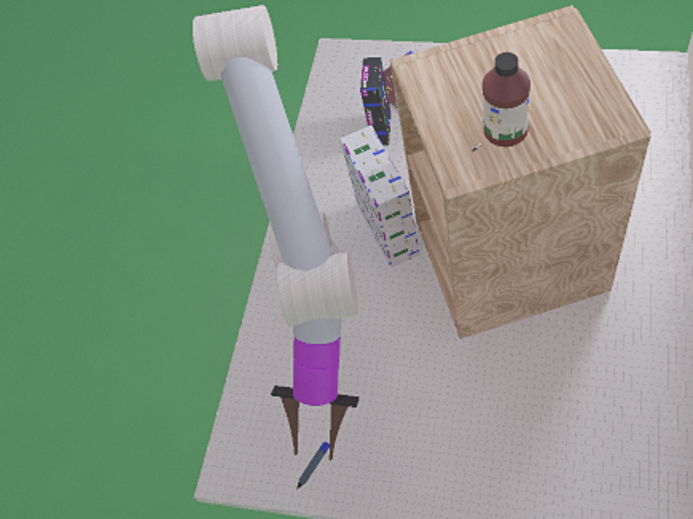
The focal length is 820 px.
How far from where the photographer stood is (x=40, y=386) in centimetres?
231.0

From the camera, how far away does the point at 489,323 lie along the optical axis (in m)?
1.466

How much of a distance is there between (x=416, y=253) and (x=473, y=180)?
487mm

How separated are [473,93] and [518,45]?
0.364 ft

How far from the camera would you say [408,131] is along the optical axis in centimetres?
135.9

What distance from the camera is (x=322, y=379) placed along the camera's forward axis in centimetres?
121.0

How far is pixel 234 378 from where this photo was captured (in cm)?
152.2

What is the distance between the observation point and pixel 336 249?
5.192ft

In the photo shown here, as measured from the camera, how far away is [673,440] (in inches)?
52.76

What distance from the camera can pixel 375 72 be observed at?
62.88 inches

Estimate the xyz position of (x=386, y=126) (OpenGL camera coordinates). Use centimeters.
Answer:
(8.2, 27.3, -168.4)

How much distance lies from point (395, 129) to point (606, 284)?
56.2 cm

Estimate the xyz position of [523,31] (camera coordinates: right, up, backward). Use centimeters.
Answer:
(26.6, 34.3, -121.8)

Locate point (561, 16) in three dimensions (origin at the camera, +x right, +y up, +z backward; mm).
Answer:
(324, 367, -1220)

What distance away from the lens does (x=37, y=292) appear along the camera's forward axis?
2465 mm

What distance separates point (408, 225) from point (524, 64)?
40.0 centimetres

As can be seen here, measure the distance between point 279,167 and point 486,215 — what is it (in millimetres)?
299
